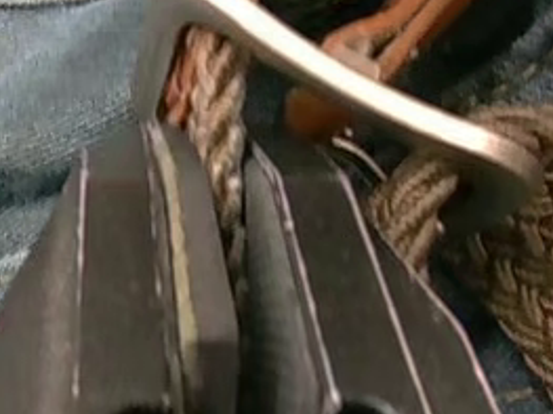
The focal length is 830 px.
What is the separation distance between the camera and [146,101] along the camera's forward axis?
3.82 inches

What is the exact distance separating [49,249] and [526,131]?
0.049 m

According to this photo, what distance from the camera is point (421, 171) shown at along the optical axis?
0.267 ft

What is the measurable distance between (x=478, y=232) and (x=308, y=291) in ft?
0.101

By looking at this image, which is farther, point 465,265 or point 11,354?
point 465,265

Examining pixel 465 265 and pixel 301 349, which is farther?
pixel 465 265

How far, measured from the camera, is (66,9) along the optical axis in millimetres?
134

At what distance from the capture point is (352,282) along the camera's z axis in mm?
67

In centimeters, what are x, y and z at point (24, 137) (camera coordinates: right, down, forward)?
(-3.6, -1.0, 11.6)

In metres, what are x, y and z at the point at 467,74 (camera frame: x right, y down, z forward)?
(0.024, -0.017, 0.110)

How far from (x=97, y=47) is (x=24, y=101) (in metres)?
0.016

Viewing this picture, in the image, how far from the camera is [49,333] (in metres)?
0.062

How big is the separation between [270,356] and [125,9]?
0.081 m

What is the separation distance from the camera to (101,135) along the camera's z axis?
0.117 meters

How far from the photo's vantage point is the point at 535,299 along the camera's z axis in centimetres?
9.2

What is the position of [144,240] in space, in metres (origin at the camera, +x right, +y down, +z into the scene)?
(-0.011, 0.003, 0.068)

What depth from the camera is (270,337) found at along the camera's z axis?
6.9 centimetres

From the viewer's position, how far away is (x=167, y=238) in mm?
69
